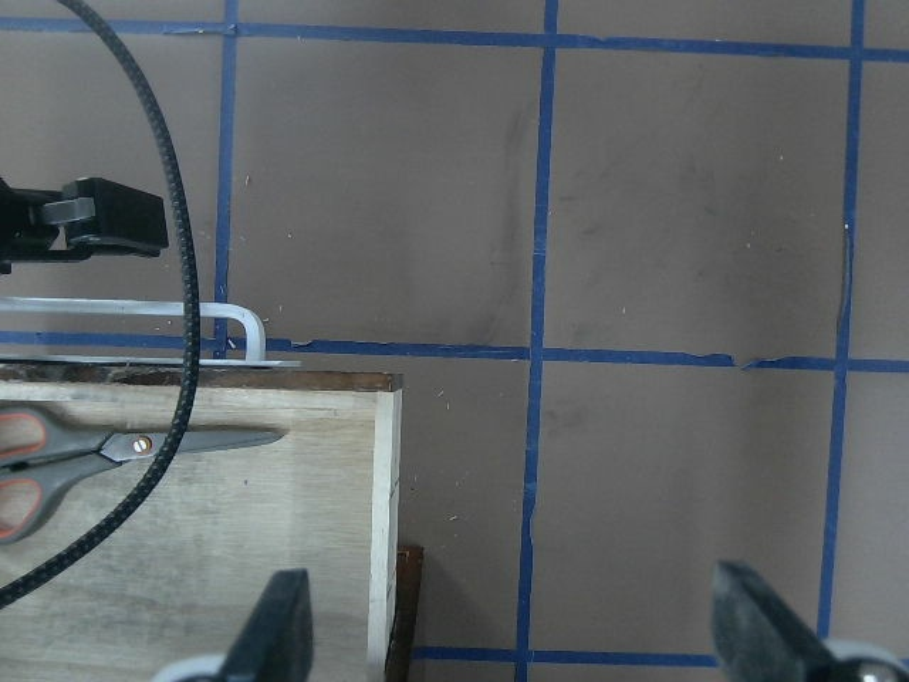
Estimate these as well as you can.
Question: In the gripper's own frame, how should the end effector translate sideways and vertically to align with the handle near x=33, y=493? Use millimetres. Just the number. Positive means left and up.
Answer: [264, -55]

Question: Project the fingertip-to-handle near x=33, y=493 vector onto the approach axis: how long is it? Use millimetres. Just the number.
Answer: 220

